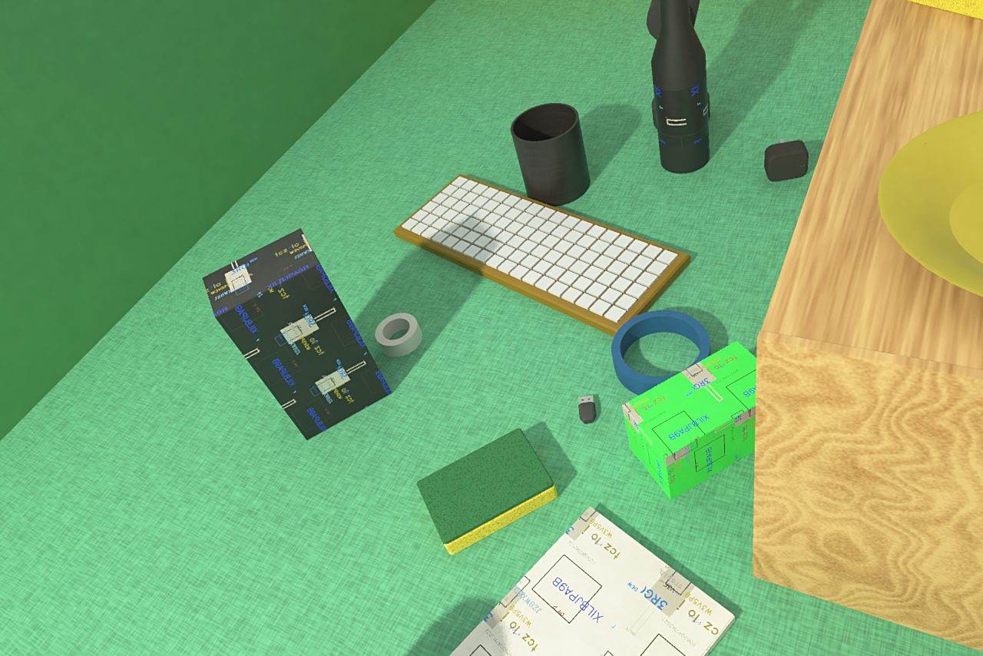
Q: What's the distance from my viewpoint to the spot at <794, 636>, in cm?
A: Somewhere near 53.1 centimetres.
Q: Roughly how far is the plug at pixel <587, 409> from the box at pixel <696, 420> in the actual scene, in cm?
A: Looks like 12.8 centimetres.
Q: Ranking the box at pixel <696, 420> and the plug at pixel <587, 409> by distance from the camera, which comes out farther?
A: The plug, by depth.
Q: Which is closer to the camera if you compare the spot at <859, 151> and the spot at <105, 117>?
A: Closer: the spot at <859, 151>
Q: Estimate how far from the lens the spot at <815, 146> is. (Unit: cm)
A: Roughly 88.6 centimetres.
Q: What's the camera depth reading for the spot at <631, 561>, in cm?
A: 58.7 centimetres.
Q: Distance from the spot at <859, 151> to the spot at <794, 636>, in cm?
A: About 33.9 centimetres apart.
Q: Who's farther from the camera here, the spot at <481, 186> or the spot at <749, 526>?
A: The spot at <481, 186> is farther.
